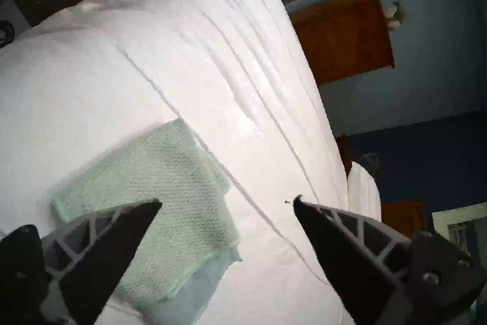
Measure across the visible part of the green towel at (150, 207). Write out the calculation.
Actual span ≈ 15.3 cm
Endpoints: (110, 153), (197, 269)
Apparent span = √((197 − 110)² + (269 − 153)²) = 145 px
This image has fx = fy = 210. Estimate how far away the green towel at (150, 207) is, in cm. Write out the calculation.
Distance from the camera = focal length × actual span / apparent span = 210 × 15.3 / 145 = 22.2 cm
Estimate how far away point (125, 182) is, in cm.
20.0
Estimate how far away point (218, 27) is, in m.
0.414
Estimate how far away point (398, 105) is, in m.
2.202
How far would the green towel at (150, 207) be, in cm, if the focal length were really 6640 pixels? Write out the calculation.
Distance from the camera = focal length × actual span / apparent span = 6640 × 15.3 / 145 = 700.6 cm
